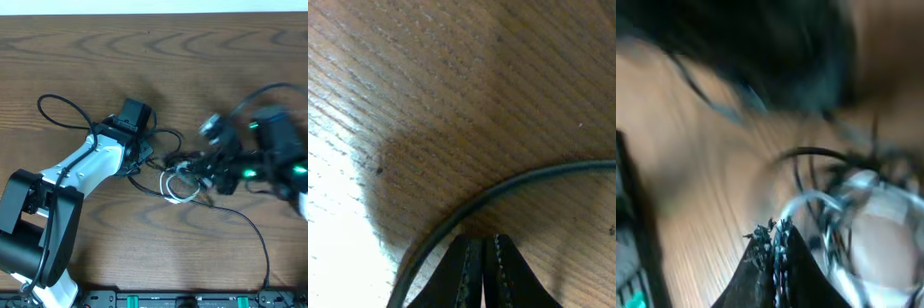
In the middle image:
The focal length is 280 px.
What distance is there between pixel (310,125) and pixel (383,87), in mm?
approximately 23 mm

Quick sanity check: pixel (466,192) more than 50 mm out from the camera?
yes

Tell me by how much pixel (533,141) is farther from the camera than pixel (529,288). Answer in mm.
approximately 29 mm

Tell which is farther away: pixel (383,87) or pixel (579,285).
pixel (579,285)

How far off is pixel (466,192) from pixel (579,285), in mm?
approximately 64 mm

